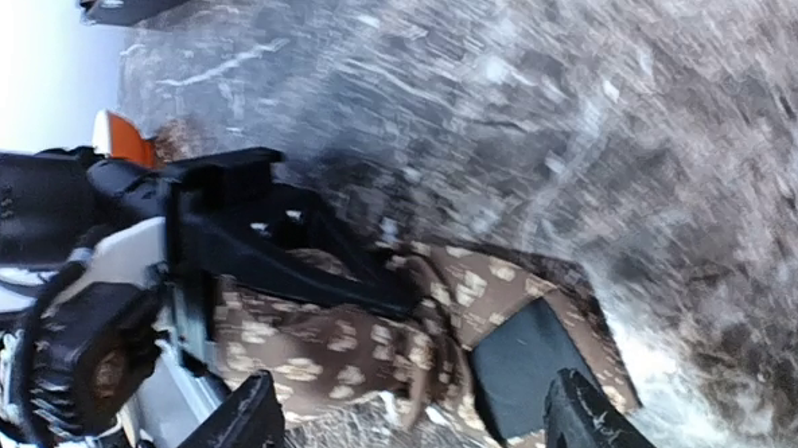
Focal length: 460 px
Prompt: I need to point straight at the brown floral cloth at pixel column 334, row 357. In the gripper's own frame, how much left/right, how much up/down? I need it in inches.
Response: left: 0.9 inches, down: 0.8 inches

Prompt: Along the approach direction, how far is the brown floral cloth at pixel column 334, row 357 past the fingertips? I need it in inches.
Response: about 1.1 inches

